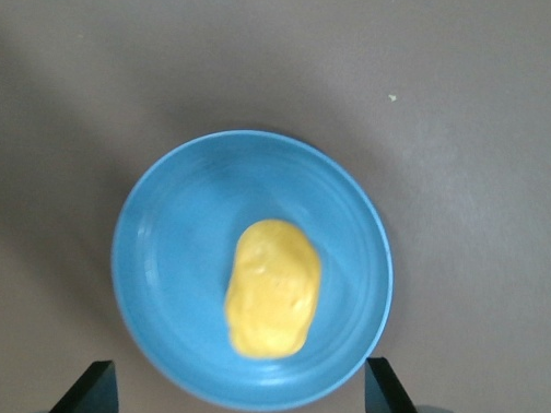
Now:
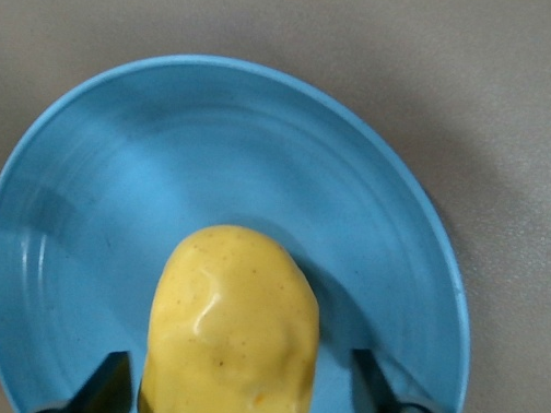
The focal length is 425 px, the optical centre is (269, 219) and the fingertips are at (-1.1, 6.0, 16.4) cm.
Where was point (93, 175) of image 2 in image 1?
[183, 190]
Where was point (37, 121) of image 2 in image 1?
[156, 163]
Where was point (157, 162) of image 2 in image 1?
[223, 183]
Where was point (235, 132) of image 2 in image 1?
[271, 168]
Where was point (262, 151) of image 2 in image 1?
[286, 179]
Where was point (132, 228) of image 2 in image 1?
[204, 222]
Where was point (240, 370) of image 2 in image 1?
[285, 288]
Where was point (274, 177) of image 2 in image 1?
[292, 193]
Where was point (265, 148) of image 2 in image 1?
[288, 177]
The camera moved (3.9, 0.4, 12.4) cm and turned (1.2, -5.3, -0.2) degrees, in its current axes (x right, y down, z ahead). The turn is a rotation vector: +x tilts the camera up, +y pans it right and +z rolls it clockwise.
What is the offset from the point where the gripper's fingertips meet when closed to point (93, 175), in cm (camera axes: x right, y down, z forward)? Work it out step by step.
Same point in image 1: (183, 190)
Lens distortion: small
With the camera's turn undone = (183, 190) rotated by (-1.2, 5.3, 0.2) degrees = (223, 199)
Parallax in x = 223 − 93 = 130 px
Pixels from centre = 223 − 269 = -46 px
Depth = (focal length × move right − pixels from centre × move ahead) / parallax = (425 × 3.9 − (-46) × 12.4) / 130 = (1657.5 − (-570.4)) / 130 = 2227.9 / 130 = 17.1 cm
Right of the camera = (x − centre x) × depth / focal length = (93 − 269) × 17.1 / 425 = -7.1 cm
Down from the camera = (y − centre y) × depth / focal length = (175 − 219) × 17.1 / 425 = -1.8 cm
From the fingertips = (right, down, depth) − fingertips = (-7.1, -1.8, 17.1) − (-1.1, 6.0, 16.4) = (-6.0, -7.8, 0.7) cm
Between the fingers? no
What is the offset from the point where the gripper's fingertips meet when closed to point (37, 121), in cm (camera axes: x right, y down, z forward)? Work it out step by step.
Same point in image 1: (156, 163)
Lens distortion: small
With the camera's turn undone = (156, 163) rotated by (-1.2, 5.3, 0.2) degrees = (198, 173)
Parallax in x = 198 − 37 = 161 px
Pixels from centre = 198 − 269 = -71 px
Depth = (focal length × move right − pixels from centre × move ahead) / parallax = (425 × 3.9 − (-71) × 12.4) / 161 = (1657.5 − (-880.4)) / 161 = 2537.9 / 161 = 15.8 cm
Right of the camera = (x − centre x) × depth / focal length = (37 − 269) × 15.8 / 425 = -8.6 cm
Down from the camera = (y − centre y) × depth / focal length = (121 − 219) × 15.8 / 425 = -3.6 cm
From the fingertips = (right, down, depth) − fingertips = (-8.6, -3.6, 15.8) − (-1.1, 6.0, 16.4) = (-7.5, -9.6, -0.6) cm
Between the fingers? no
